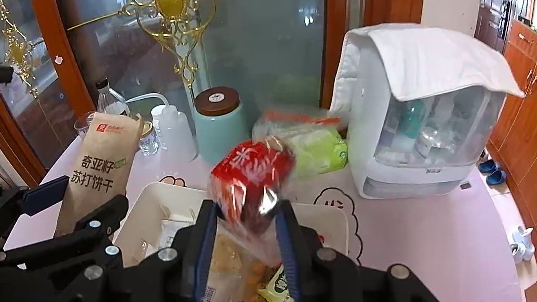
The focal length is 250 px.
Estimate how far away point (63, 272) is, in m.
0.077
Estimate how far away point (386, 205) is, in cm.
40.7
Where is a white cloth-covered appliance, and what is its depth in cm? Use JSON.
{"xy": [420, 114], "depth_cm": 31.1}
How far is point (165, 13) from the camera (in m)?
0.438
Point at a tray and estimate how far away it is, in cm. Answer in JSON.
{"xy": [149, 200], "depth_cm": 39.0}
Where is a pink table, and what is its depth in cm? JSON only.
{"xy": [428, 236], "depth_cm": 33.8}
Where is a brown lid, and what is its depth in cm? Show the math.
Position in the image: (217, 101)
Edges: (195, 106), (238, 97)
Apparent span = sqrt((238 - 195)**2 + (106 - 97)**2) = 44 px
True span ~ 8.5 cm
Depth = focal length * true span / apparent span = 250 * 8.5 / 44 = 48.3 cm
